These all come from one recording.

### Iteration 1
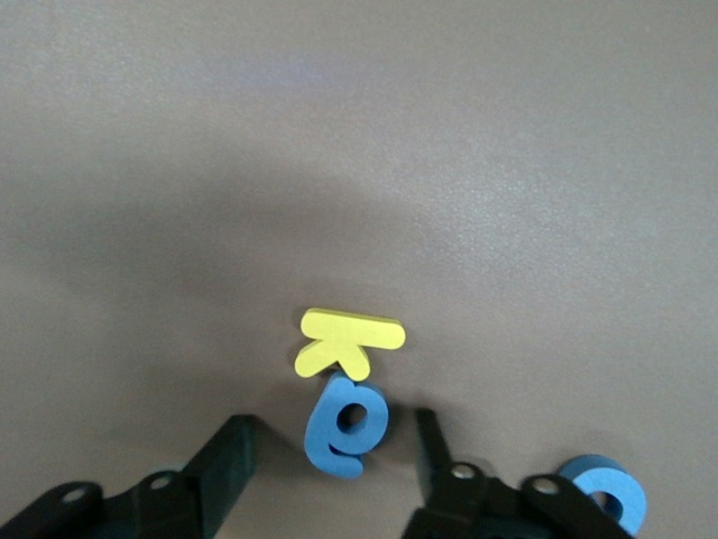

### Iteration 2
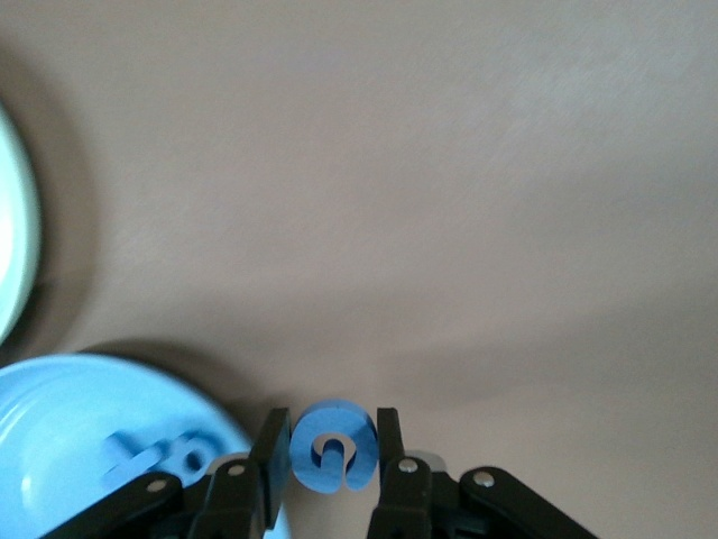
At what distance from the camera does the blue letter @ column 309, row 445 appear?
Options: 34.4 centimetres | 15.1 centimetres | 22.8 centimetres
15.1 centimetres
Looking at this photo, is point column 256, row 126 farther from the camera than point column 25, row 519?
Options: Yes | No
No
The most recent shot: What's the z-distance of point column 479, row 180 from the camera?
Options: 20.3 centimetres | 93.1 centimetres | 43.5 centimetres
20.3 centimetres
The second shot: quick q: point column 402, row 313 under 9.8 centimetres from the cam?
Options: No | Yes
No
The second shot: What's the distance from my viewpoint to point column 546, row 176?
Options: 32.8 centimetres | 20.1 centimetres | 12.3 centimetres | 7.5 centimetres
20.1 centimetres
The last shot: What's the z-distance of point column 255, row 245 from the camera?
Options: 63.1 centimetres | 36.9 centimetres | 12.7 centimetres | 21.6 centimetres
21.6 centimetres
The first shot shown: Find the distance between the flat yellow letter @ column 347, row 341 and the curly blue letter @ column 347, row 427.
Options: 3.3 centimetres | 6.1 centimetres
3.3 centimetres
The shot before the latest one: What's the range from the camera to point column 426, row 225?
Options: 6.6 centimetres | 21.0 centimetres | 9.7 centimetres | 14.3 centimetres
14.3 centimetres
